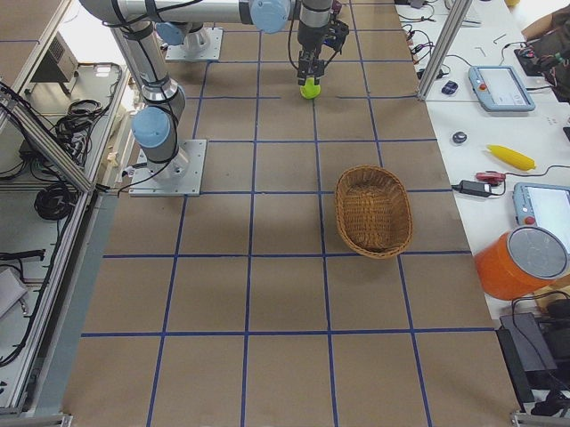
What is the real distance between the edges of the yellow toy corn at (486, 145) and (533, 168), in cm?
18.9
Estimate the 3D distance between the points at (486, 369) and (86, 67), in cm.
301.4
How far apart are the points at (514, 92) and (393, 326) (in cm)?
126.7
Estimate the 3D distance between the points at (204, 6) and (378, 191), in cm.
77.9
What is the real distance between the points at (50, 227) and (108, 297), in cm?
117.3
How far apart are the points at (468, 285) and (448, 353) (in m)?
0.220
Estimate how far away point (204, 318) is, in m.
0.971
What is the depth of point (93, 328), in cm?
95.3
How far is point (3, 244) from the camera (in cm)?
179.0
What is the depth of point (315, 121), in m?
1.351
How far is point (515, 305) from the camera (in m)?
1.045
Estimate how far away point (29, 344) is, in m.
1.556
